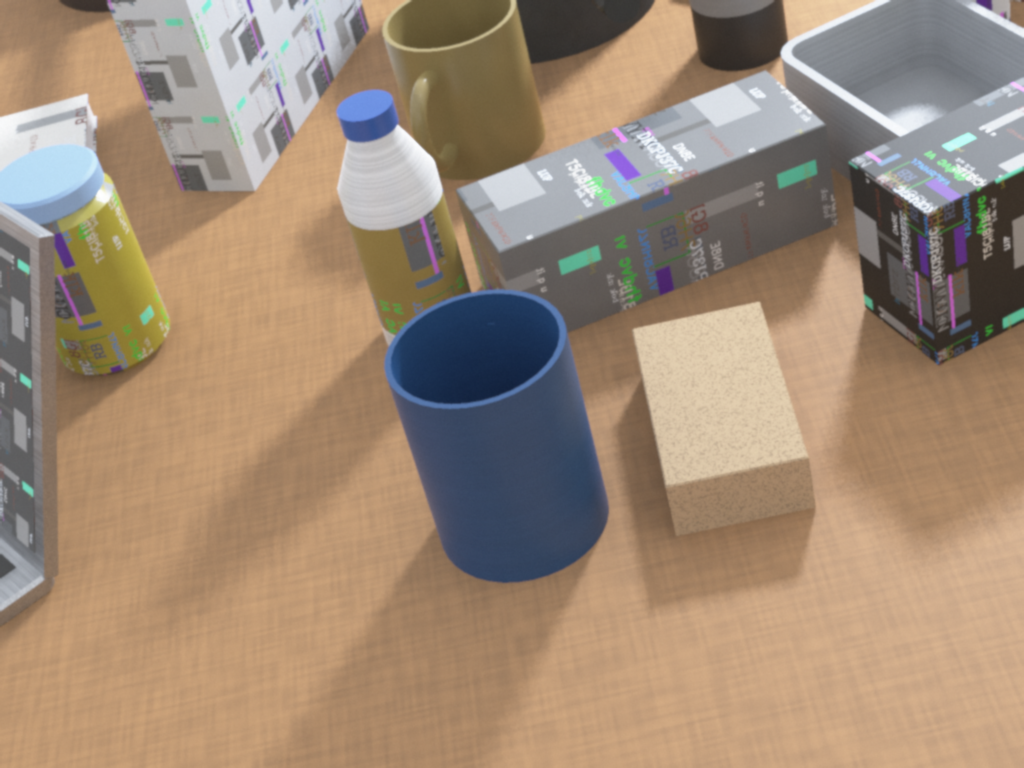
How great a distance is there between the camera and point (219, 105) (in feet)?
3.761

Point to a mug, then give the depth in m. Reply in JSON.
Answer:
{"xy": [466, 84], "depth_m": 1.099}

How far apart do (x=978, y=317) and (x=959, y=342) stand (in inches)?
0.62

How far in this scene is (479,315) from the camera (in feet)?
2.821

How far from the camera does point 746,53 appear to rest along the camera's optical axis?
1.166 m

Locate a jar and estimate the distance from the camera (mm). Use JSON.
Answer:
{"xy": [89, 260], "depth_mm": 1007}

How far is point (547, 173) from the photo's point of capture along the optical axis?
1.001m

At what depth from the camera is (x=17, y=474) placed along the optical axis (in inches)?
35.96

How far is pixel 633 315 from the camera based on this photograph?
3.277 ft

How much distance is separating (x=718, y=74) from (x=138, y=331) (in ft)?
1.356

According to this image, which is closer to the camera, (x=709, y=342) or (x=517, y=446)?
(x=517, y=446)

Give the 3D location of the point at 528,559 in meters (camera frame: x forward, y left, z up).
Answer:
(0.849, -0.008, -0.083)

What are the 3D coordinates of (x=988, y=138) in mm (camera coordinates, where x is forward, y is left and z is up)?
(891, -236, 122)

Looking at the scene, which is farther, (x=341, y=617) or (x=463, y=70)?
(x=463, y=70)

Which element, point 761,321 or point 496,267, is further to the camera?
point 496,267

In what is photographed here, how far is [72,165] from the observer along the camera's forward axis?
3.298ft

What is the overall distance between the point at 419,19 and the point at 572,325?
0.271 metres

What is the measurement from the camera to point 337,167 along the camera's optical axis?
1189mm

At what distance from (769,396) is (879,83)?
331 millimetres
